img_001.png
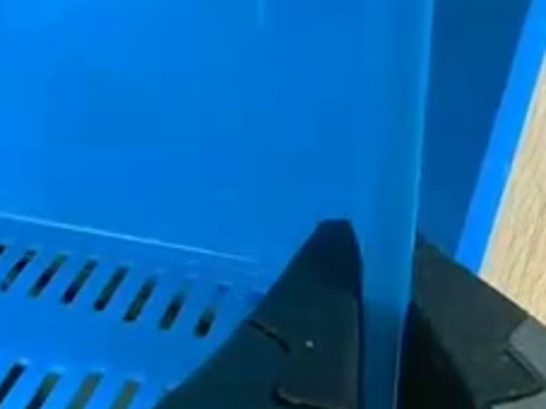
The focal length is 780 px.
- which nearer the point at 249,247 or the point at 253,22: The point at 253,22.
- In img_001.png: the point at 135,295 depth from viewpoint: 189 mm.
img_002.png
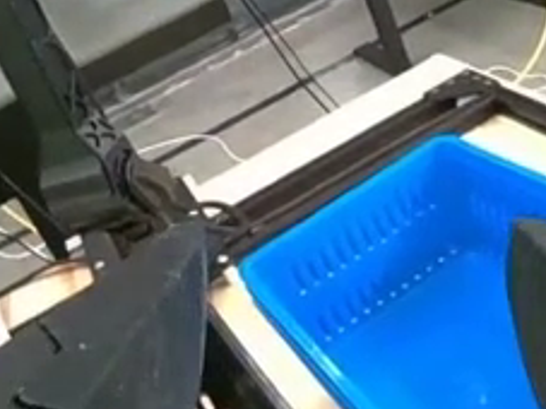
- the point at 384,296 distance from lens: 358 mm.
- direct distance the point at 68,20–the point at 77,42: 159 mm.
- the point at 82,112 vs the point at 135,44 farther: The point at 135,44.
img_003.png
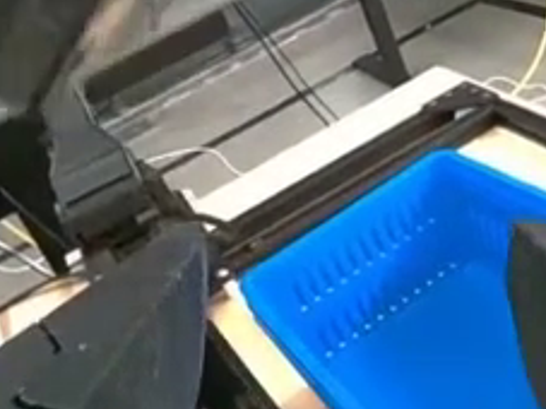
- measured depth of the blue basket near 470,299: 357 mm.
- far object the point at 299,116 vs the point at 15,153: The point at 299,116.
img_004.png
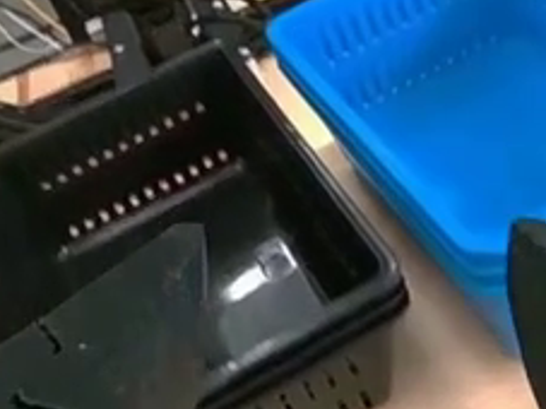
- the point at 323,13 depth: 306 mm.
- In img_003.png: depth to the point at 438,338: 347 mm.
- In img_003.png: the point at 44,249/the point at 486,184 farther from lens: The point at 44,249.
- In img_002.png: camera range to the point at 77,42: 1170 mm.
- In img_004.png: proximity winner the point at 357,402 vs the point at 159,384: The point at 159,384.
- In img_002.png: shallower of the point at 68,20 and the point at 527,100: The point at 527,100.
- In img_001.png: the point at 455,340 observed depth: 72 mm.
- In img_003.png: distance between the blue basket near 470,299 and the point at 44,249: 837 mm.
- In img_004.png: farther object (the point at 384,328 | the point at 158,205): The point at 158,205.
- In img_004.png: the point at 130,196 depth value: 329 mm.
